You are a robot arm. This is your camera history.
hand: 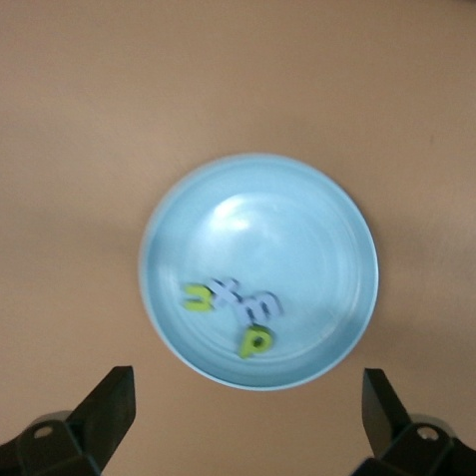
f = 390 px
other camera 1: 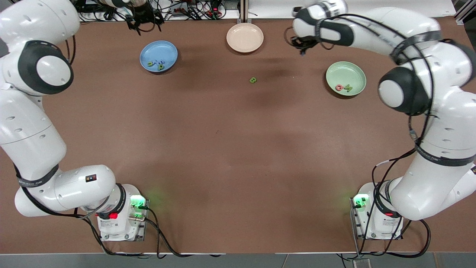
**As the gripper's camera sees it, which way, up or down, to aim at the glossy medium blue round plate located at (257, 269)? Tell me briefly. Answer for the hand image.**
Direction: up.

